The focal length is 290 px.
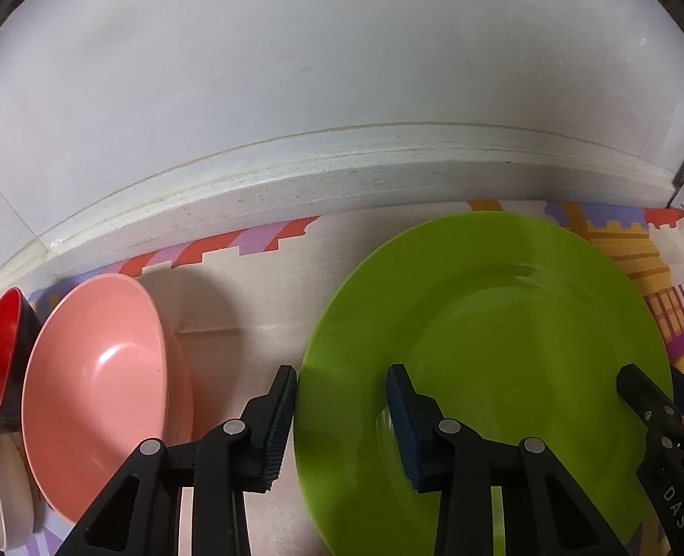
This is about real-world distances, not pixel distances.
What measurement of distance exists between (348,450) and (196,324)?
0.349 ft

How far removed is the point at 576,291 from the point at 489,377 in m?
0.076

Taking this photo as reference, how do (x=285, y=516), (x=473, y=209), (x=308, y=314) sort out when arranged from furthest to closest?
1. (x=473, y=209)
2. (x=308, y=314)
3. (x=285, y=516)

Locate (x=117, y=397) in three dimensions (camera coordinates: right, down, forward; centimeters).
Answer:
(-12.7, 6.4, 11.6)

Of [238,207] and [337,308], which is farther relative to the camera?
[238,207]

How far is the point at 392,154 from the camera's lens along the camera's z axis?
0.157 metres

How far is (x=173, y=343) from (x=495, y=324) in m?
0.148

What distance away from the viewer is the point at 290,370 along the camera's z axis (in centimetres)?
10.7

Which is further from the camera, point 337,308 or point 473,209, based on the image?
point 473,209

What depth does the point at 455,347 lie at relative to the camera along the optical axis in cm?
12.7

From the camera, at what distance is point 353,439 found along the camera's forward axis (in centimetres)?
10.1

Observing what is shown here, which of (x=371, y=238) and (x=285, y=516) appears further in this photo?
(x=371, y=238)

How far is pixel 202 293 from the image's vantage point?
155 mm

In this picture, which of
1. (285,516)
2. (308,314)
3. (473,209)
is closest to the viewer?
(285,516)

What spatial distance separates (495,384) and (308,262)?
116 mm

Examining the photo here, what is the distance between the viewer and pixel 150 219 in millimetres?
158

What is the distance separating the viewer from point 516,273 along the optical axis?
0.137 metres

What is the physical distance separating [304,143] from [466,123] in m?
0.099

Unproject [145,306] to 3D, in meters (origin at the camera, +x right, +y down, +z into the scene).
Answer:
(-0.085, 0.011, 0.104)

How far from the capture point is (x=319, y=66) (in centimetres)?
11.6

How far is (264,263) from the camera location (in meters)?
0.161

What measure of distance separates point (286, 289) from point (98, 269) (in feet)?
0.556

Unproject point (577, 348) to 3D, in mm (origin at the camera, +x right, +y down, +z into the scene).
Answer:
(128, 35, 116)
